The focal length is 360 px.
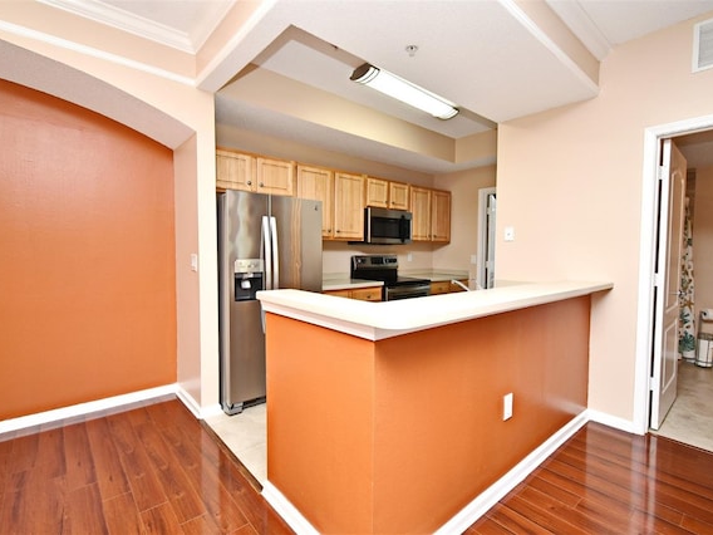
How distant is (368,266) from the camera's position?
4.57 meters

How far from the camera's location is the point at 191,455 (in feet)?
7.18

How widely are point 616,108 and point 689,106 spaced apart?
39cm

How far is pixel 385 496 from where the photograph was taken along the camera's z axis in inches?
50.5

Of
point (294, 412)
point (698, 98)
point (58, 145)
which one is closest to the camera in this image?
point (294, 412)

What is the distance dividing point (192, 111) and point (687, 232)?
5.03 metres

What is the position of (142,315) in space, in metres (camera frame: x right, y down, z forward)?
(-1.73, 0.39, 2.99)

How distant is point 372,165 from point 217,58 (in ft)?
8.43

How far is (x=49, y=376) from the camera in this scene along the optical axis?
261cm

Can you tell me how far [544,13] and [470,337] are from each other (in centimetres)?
176

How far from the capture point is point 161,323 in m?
3.08

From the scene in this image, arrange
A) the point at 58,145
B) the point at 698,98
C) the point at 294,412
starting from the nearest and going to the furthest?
1. the point at 294,412
2. the point at 698,98
3. the point at 58,145

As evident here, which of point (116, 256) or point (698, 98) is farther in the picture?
point (116, 256)

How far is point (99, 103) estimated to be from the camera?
2516 mm

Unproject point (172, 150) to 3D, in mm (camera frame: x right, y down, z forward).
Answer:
(-1520, -973, 3059)

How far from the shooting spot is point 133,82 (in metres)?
2.35

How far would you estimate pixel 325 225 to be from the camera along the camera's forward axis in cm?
381

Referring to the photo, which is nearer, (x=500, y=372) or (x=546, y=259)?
(x=500, y=372)

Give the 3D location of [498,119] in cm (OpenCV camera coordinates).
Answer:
(120, -124, 302)

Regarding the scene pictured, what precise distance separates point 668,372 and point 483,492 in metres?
1.98

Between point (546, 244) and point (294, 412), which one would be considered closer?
point (294, 412)

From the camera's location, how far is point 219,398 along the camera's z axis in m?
2.79

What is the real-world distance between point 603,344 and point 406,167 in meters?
3.21
